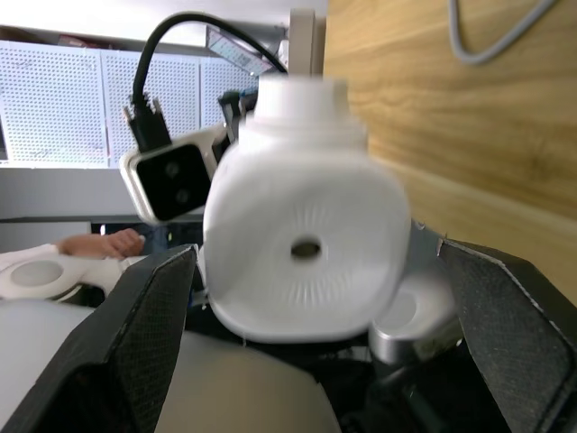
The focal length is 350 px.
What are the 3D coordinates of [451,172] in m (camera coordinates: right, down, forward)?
(0.156, -0.045, 0.337)

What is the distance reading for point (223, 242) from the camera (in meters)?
0.10

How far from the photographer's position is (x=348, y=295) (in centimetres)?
11.2

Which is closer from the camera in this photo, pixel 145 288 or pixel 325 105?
pixel 145 288

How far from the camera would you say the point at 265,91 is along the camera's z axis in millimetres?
103

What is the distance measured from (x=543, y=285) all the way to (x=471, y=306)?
0.061 feet

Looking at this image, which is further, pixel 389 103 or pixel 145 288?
pixel 389 103

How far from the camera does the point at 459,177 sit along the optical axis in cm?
32.7

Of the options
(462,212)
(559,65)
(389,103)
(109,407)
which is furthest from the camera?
(389,103)

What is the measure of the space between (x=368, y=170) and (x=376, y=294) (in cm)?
4.2

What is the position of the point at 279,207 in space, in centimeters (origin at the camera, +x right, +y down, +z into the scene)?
(-0.3, -0.3, 9.5)

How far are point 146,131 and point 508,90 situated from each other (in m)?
0.27

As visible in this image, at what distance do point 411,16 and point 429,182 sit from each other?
194 mm

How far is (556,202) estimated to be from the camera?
24.0cm

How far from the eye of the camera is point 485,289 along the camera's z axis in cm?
7.8

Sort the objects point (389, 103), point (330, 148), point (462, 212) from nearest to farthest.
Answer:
point (330, 148) → point (462, 212) → point (389, 103)

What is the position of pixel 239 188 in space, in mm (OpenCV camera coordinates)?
(-13, -8, 93)

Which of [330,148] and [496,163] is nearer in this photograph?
[330,148]

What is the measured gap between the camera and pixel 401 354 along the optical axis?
1.312ft

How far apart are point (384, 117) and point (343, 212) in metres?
0.40

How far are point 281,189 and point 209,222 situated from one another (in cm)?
2.3

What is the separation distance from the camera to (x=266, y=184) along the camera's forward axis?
0.301 ft

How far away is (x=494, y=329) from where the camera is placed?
0.07 m
